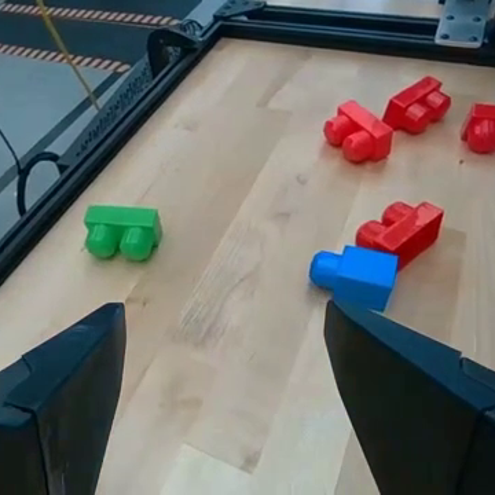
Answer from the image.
Sweeping your gaze from the left side of the picture, which of the green block at column 123, row 227 or the blue block at column 355, row 274 would you notice earlier?
The green block
Which arrow key, left or right, moves a cursor on this image from the blue block at column 355, row 274 toward the green block at column 123, row 227?
Left
